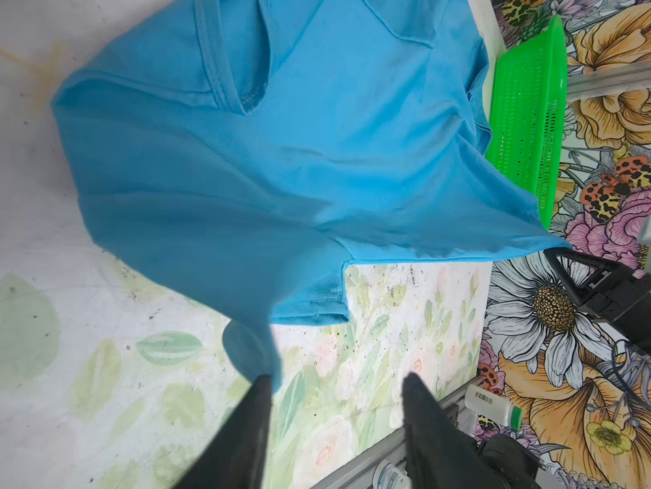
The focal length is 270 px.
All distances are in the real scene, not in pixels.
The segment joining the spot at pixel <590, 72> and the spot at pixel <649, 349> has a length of 648 millimeters.
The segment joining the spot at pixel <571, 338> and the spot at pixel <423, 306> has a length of 478 millimeters.
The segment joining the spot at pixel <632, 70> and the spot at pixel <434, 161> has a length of 633 millimeters.
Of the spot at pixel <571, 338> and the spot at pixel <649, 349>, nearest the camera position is the spot at pixel <649, 349>.
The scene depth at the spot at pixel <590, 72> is 614 millimeters.
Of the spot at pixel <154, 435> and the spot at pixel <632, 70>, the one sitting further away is the spot at pixel <632, 70>.
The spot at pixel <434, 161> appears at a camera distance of 369 millimeters.
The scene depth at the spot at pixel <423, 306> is 420 millimeters.
